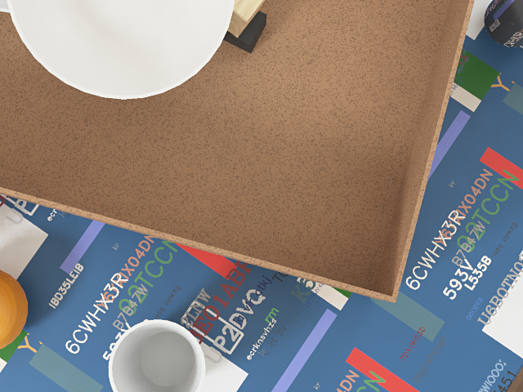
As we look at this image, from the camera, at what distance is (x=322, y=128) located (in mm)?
804

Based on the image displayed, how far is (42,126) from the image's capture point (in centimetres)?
80.3

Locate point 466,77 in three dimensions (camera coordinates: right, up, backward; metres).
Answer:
(0.199, 0.116, -0.812)

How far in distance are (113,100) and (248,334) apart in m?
0.260

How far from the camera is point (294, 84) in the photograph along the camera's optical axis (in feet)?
2.649

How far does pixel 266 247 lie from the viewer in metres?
0.793

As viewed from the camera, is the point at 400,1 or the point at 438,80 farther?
the point at 400,1

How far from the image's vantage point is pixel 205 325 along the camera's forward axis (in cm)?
78.8

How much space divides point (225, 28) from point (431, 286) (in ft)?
1.013

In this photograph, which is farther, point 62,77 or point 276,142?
point 276,142

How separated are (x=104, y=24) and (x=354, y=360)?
1.261 feet

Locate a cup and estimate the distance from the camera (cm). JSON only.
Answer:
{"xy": [157, 359], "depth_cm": 78.1}

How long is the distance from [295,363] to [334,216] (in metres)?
0.143

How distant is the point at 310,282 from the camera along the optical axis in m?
0.792

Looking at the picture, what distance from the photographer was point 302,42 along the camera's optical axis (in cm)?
81.2

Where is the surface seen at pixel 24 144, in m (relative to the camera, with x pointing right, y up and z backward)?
(-0.228, 0.049, -0.801)

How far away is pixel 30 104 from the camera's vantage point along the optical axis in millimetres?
805
